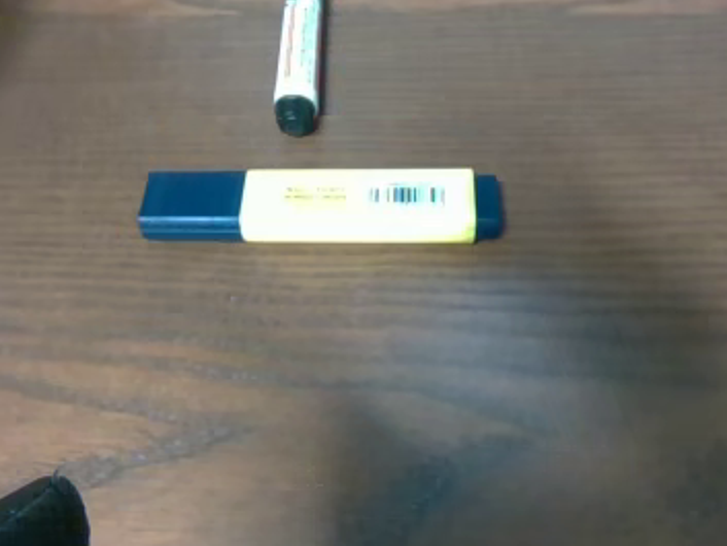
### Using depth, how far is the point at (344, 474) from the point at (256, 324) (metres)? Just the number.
0.056

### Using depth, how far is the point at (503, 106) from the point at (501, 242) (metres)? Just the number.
0.062

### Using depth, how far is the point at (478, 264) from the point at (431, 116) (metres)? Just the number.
0.067

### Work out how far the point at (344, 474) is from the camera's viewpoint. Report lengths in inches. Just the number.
7.3

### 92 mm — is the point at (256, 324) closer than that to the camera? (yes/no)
No.

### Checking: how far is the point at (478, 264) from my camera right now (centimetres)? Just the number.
21.7

